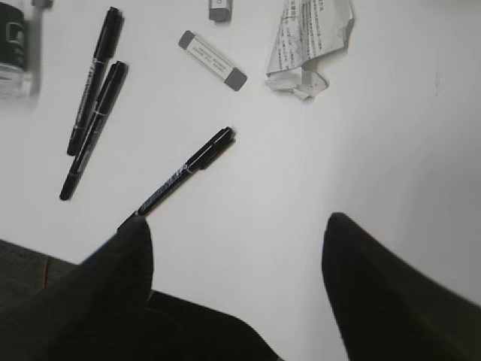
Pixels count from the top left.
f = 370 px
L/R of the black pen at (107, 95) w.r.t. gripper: Left
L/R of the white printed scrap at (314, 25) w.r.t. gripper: Right
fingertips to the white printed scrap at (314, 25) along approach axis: 18.0 centimetres
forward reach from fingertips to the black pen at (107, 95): 22.9 centimetres
